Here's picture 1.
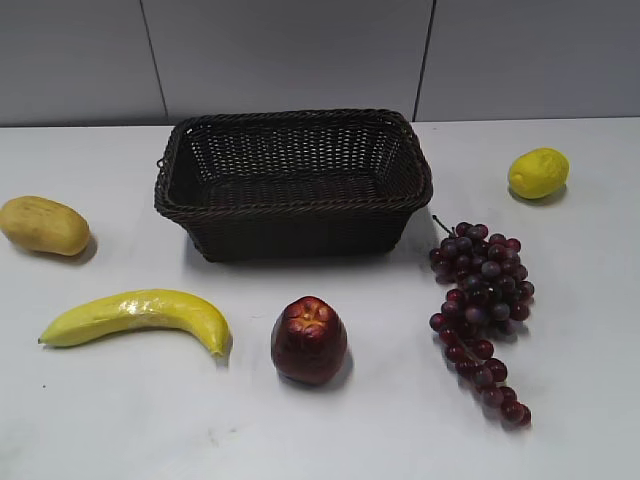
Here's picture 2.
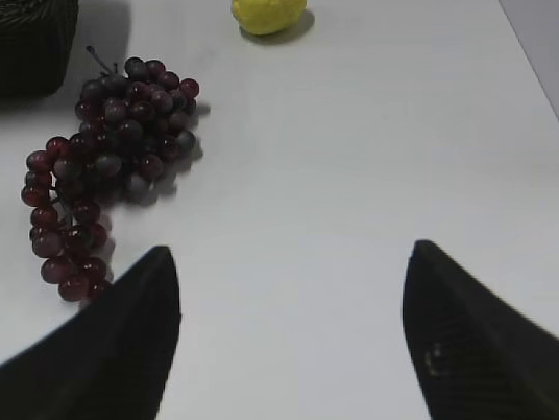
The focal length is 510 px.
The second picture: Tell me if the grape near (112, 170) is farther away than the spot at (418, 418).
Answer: yes
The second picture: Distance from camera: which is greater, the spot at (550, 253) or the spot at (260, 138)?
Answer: the spot at (260, 138)
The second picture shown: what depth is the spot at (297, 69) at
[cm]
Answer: about 45.7 centimetres
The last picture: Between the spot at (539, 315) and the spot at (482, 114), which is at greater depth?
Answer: the spot at (482, 114)
